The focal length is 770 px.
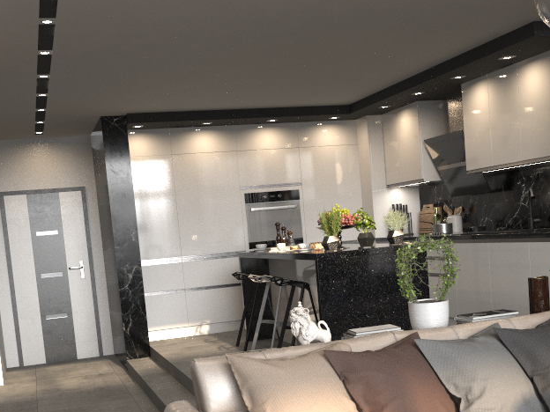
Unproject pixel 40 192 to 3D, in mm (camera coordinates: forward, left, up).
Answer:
(9135, 2743, 148)

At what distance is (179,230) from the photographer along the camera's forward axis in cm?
855

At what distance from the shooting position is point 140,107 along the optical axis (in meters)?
7.74

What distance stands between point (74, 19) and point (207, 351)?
3687 mm

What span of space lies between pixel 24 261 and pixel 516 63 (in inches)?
228

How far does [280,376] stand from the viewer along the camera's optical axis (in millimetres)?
3175

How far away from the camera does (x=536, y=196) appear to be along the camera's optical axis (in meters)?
7.04

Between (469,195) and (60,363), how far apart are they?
5.02 meters

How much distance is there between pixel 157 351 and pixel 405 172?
10.8ft

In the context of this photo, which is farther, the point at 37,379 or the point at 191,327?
the point at 191,327

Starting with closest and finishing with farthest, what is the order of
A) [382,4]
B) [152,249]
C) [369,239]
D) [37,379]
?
[382,4]
[369,239]
[37,379]
[152,249]

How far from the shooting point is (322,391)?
3.16 metres

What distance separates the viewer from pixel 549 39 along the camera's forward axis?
576 centimetres

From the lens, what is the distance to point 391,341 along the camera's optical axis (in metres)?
3.60

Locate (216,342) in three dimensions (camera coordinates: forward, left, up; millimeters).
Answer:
(7899, 610, -1412)

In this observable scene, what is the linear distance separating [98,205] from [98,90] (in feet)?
9.42

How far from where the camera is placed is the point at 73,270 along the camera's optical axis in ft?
30.1

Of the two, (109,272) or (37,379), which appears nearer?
(37,379)

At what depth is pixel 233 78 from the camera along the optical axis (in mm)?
6705

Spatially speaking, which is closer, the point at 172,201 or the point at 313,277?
the point at 313,277

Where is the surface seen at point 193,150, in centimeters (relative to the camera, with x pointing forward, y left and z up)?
(864, 90, 60)

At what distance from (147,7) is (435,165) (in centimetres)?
451

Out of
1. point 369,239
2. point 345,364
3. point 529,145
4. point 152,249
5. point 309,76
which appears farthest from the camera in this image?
point 152,249
